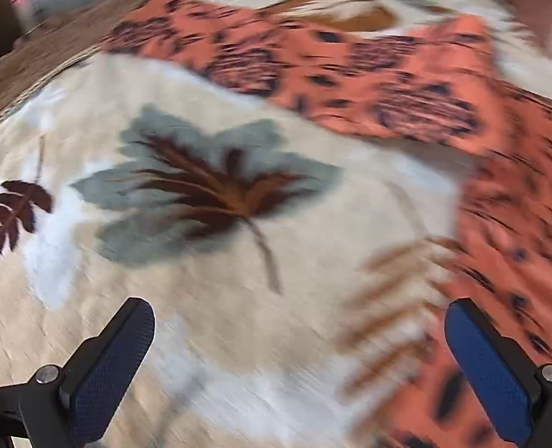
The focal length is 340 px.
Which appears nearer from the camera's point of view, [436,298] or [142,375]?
[142,375]

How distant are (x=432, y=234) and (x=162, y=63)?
26.1 centimetres

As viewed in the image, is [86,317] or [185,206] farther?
[185,206]

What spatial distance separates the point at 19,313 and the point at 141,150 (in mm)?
133

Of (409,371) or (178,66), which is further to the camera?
(178,66)

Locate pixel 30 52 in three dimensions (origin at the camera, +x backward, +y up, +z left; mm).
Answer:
(-279, 186, 285)

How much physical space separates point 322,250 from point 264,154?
0.077m

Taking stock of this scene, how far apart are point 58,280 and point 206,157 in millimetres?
122

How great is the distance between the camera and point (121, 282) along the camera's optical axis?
171 mm

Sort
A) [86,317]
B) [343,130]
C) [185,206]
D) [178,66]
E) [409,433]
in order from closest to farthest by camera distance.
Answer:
1. [409,433]
2. [86,317]
3. [185,206]
4. [343,130]
5. [178,66]

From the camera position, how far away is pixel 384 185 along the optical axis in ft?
0.712

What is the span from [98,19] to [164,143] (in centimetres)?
24.8

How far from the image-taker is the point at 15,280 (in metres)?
0.163

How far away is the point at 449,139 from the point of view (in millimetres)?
194

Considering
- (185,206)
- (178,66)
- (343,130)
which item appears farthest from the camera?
(178,66)

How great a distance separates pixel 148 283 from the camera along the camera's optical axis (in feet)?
0.564

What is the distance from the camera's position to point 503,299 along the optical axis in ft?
0.548

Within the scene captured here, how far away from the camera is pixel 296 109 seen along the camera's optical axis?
0.243m

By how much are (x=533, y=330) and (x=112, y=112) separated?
328 millimetres

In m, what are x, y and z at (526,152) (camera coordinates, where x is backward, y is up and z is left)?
(-0.232, 0.058, -0.215)

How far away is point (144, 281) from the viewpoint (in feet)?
0.565

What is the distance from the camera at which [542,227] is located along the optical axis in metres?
0.189

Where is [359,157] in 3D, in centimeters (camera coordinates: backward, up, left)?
(-22.7, 4.5, -5.7)
